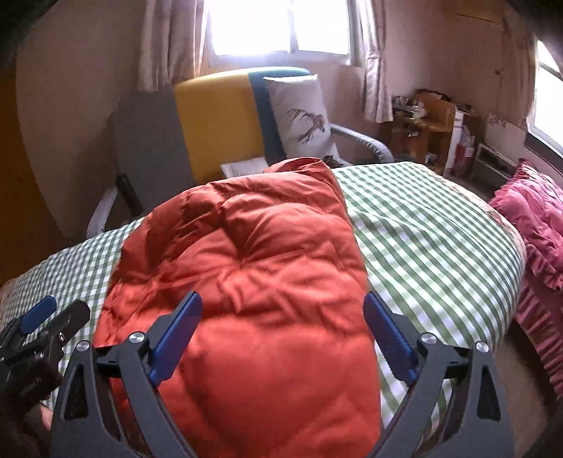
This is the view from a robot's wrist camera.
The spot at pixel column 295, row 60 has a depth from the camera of 1158 millimetres.
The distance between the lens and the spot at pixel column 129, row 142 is 816 millimetres.
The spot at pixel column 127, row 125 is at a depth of 780 millimetres.
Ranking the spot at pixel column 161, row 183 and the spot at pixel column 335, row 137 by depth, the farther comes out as the spot at pixel column 335, row 137.
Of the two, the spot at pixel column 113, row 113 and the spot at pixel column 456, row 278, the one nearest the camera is the spot at pixel column 456, row 278.
